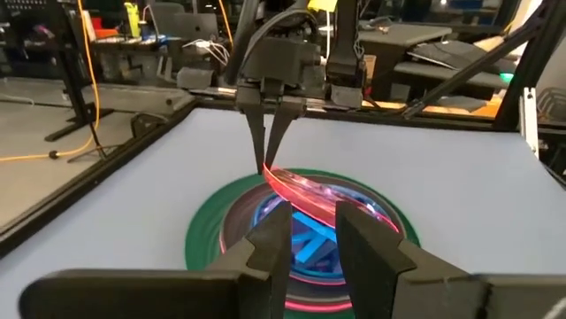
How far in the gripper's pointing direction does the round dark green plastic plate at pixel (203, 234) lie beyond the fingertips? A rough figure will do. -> 17 cm
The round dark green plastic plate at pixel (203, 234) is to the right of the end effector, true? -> no
